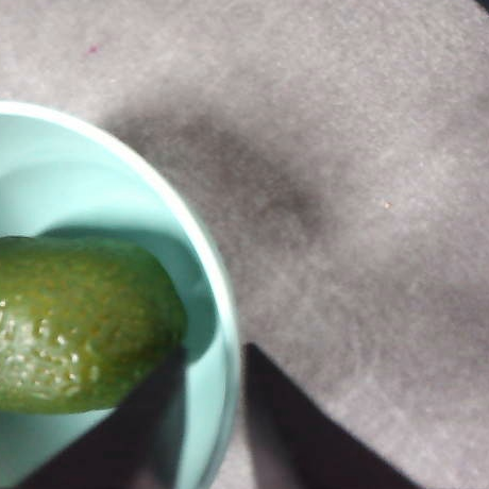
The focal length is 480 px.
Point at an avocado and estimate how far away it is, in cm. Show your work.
Position in the image: (36, 325)
Opposite edges: (51, 237), (51, 412)
Apparent span = 412 - 237 = 175 px
Physical span ≈ 4.7 cm
Depth = focal length · physical span / apparent span = 480 · 4.7 / 175 = 12.9 cm
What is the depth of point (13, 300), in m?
0.120
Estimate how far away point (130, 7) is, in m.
0.159
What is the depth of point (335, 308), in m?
0.153
